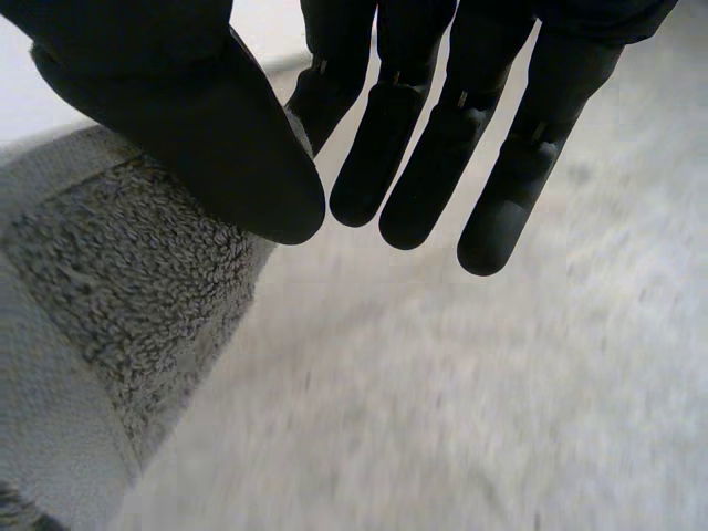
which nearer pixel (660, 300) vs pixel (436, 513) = pixel (436, 513)
